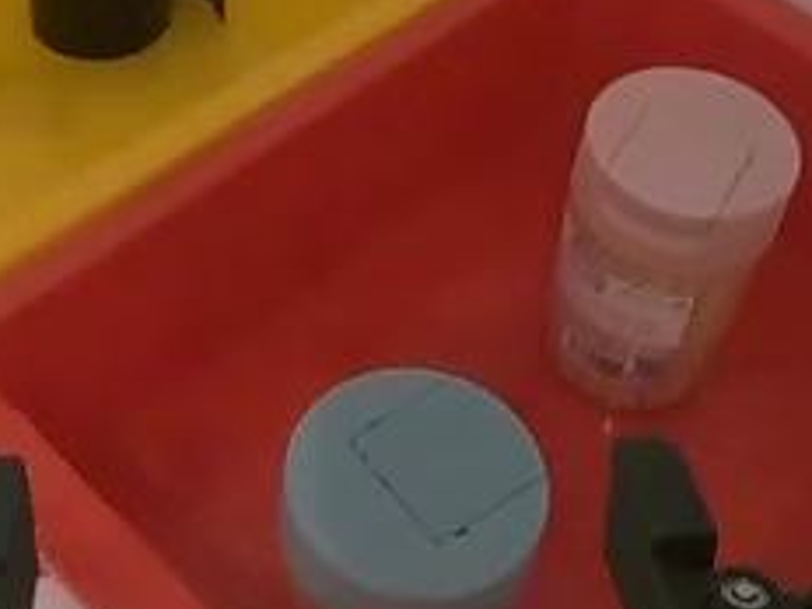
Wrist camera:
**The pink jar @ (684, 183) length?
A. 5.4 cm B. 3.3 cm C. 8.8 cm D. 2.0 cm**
C

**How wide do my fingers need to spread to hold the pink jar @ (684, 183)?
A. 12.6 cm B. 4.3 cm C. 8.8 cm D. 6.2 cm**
B

